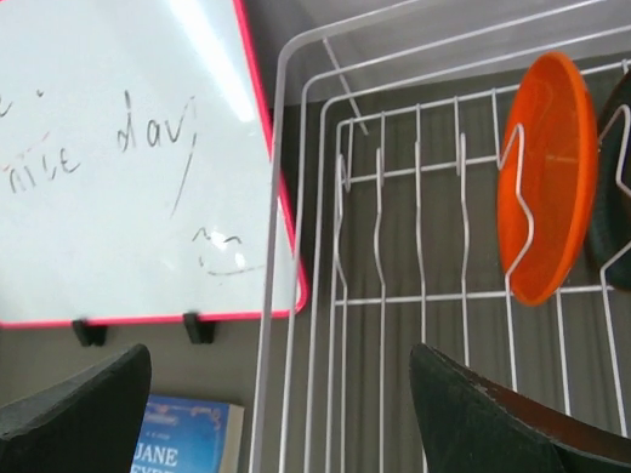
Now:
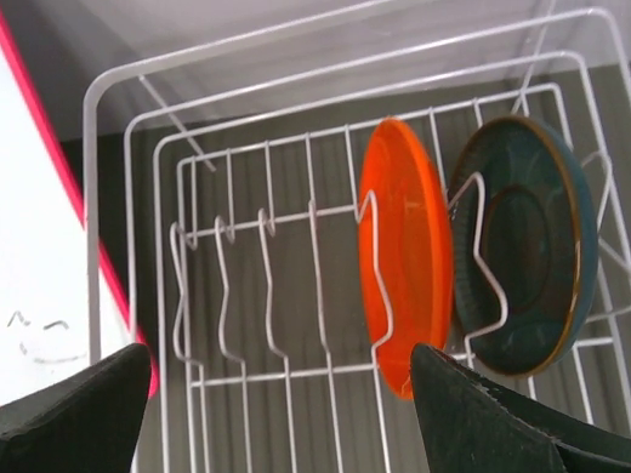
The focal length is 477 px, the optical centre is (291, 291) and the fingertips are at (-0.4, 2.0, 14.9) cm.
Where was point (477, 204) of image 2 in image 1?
[622, 134]
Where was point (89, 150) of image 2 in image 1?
[279, 97]
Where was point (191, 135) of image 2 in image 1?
[353, 96]
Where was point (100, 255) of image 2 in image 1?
[279, 178]
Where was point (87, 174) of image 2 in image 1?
[277, 114]
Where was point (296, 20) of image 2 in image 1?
out of view
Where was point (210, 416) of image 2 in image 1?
[349, 332]
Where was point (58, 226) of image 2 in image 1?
[250, 153]
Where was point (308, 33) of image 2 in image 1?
[468, 0]
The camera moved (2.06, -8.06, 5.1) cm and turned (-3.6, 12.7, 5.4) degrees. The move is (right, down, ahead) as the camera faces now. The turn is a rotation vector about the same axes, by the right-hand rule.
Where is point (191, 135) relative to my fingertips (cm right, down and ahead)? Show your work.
In image 1: (353, 96)
Lens distortion: small
Corrected for the turn = (353, 96) rotated by (3.6, -12.7, -5.4) degrees = (227, 60)
Disparity in y = 60 - 135 = -75 px
Pixels from centre = 60 - 291 = -231 px
Depth = (focal length × move down - pixels from centre × move ahead) / disparity = (477 × (-8.06) - (-231) × 5.1) / (-75) = (-3844.62 - (-1178.1)) / (-75) = -2666.52 / (-75) = 35.6 cm
Right of the camera = (x - centre x) × depth / focal length = (191 - 291) × 35.6 / 477 = -7.5 cm
Down from the camera = (y - centre y) × depth / focal length = (135 - 291) × 35.6 / 477 = -11.6 cm
Offset = (right, down, depth) - fingertips = (-7.5, -11.6, 35.6) - (-0.4, 2.0, 14.9) = (-7.1, -13.6, 20.7) cm
If I closed now, would that point be between the fingertips? no
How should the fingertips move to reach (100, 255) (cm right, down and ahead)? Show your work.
In image 1: (279, 178)
Lens distortion: small
Corrected for the turn = (279, 178) rotated by (3.6, -12.7, -5.4) degrees = (157, 148)
Disparity in y = 148 - 255 = -107 px
Pixels from centre = 148 - 291 = -143 px
Depth = (focal length × move down - pixels from centre × move ahead) / disparity = (477 × (-8.06) - (-143) × 5.1) / (-107) = (-3844.62 - (-729.3)) / (-107) = -3115.32 / (-107) = 29.1 cm
Right of the camera = (x - centre x) × depth / focal length = (100 - 291) × 29.1 / 477 = -11.7 cm
Down from the camera = (y - centre y) × depth / focal length = (255 - 291) × 29.1 / 477 = -2.2 cm
Offset = (right, down, depth) - fingertips = (-11.7, -2.2, 29.1) - (-0.4, 2.0, 14.9) = (-11.3, -4.2, 14.2) cm
If I closed now, would that point be between the fingertips? no
